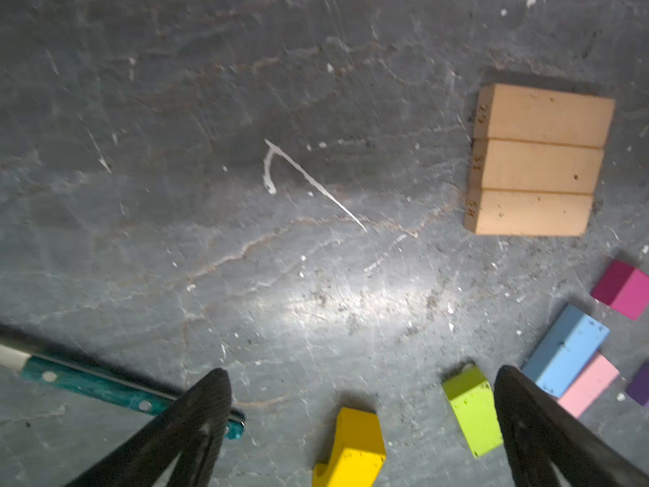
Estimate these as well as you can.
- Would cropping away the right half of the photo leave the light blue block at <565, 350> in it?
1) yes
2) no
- 2
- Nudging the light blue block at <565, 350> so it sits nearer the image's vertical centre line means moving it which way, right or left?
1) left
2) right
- 1
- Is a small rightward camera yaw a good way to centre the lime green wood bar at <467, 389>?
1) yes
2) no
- 1
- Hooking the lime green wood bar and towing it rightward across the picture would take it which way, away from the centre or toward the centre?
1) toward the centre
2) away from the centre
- 2
